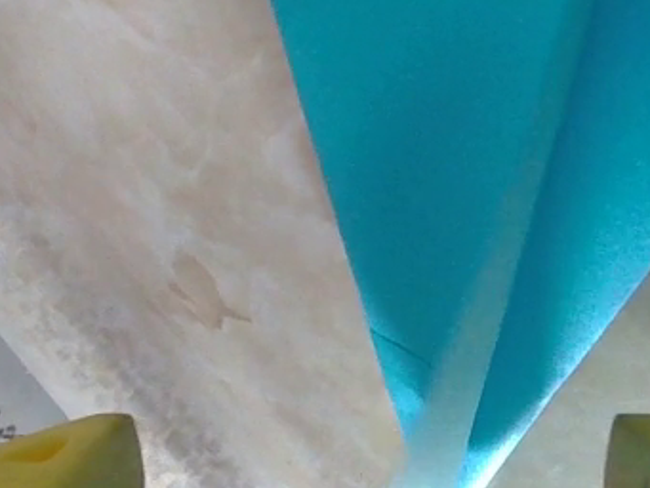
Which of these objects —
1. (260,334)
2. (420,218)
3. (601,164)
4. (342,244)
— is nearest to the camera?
(601,164)

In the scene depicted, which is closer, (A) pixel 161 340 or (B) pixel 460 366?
(B) pixel 460 366

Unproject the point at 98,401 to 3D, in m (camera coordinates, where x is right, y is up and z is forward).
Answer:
(-0.151, -0.104, 0.525)

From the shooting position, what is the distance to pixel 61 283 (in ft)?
1.191

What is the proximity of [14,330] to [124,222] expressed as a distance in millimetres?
408

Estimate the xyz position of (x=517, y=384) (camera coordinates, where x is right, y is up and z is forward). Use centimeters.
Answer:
(3.2, -2.3, 12.6)

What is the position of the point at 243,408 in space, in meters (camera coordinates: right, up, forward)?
(-0.029, -0.058, 0.278)

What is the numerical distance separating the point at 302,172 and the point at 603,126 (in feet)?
0.235

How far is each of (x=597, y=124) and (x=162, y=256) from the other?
0.174 metres

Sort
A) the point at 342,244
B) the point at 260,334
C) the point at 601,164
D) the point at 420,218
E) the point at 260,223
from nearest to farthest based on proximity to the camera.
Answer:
1. the point at 601,164
2. the point at 420,218
3. the point at 342,244
4. the point at 260,223
5. the point at 260,334

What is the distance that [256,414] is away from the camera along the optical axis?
0.271 metres

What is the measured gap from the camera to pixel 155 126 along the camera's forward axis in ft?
0.582

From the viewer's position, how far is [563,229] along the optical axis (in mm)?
95

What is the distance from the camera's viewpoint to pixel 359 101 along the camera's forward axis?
4.40 inches

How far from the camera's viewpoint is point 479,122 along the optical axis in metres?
0.096

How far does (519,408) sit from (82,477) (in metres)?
0.077

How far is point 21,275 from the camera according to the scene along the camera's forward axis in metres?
0.421

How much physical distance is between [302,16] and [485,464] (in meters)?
0.094

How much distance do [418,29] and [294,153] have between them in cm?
5.2

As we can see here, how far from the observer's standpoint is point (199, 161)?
17.2 cm

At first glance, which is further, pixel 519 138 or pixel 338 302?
pixel 338 302

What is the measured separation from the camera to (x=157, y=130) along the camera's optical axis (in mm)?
177

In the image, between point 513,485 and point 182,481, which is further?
point 182,481
